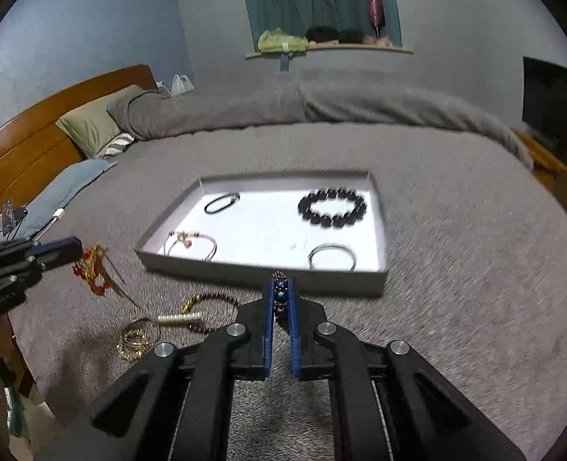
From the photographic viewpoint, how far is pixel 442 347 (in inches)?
5.42

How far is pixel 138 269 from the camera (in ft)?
0.912

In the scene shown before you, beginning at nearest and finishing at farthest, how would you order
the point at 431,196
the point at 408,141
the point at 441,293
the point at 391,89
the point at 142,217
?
the point at 441,293 < the point at 431,196 < the point at 142,217 < the point at 408,141 < the point at 391,89

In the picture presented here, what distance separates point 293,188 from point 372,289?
214 mm

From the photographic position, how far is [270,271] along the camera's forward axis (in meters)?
0.206

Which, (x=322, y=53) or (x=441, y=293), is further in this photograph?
(x=322, y=53)

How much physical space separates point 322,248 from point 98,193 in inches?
29.03

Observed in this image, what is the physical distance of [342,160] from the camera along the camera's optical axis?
1.430ft

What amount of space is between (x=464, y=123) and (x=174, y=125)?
44.17 inches

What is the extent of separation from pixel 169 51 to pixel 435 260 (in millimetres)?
2613

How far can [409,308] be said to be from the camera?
6.92 inches

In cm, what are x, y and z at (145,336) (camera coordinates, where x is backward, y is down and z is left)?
(-19.0, 11.0, 14.2)

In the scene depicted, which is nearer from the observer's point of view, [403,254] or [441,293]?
[441,293]

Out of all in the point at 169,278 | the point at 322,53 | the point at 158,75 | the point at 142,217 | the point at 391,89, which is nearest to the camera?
the point at 169,278

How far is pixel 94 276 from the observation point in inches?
5.54

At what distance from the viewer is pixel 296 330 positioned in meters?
0.078

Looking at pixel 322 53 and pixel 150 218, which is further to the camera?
pixel 322 53

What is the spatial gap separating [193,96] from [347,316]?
4.382 ft

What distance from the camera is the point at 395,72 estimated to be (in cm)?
160.5

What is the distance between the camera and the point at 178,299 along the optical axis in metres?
0.226

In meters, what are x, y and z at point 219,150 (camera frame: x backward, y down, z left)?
(-0.613, -0.228, 0.182)

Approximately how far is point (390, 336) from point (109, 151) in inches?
52.96

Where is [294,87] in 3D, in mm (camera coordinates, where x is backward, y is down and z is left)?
(-720, -515, -43)
